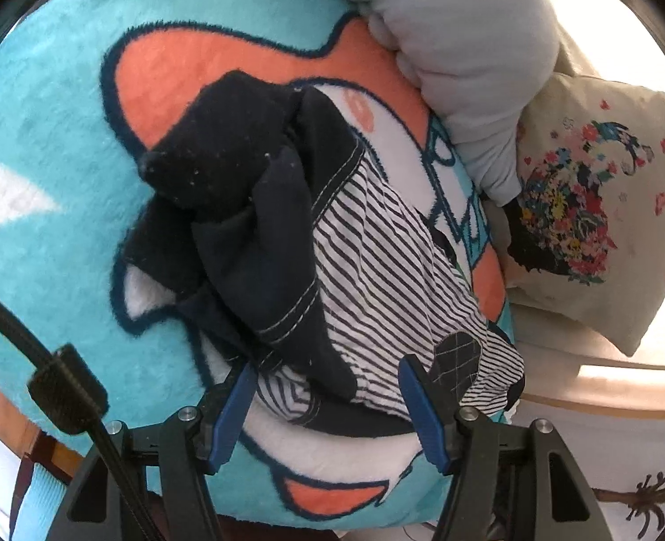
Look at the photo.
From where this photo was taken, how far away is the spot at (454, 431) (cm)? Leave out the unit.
6.6
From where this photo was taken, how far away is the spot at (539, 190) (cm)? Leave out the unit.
21.6
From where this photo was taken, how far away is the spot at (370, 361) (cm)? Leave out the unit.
16.1
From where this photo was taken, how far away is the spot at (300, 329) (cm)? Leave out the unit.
10.0
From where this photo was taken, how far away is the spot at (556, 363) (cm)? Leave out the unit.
42.6
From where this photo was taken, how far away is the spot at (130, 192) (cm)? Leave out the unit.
8.9
